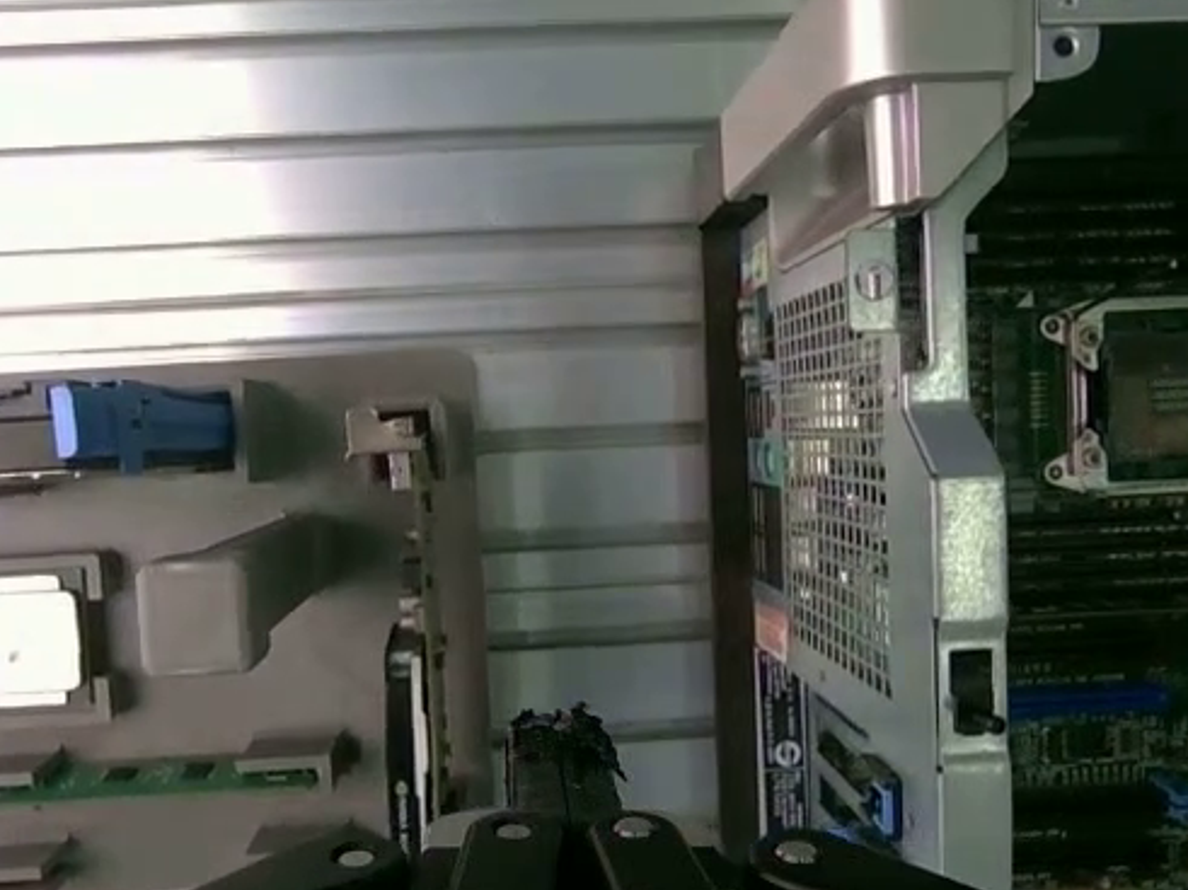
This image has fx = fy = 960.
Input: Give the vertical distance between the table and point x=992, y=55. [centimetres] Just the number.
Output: 16.6
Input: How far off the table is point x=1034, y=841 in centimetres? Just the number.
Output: 1.7
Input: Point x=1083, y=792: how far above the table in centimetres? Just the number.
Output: 1.7
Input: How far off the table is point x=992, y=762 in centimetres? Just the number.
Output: 16.6
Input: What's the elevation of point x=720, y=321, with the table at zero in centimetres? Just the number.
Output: 1.7
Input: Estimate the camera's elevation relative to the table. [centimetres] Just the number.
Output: 37.7
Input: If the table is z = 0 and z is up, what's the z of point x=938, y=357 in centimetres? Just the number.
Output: 15.1
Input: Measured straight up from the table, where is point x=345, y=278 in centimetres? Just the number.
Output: 0.0
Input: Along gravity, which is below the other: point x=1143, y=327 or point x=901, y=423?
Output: point x=1143, y=327
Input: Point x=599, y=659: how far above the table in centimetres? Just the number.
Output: 0.0
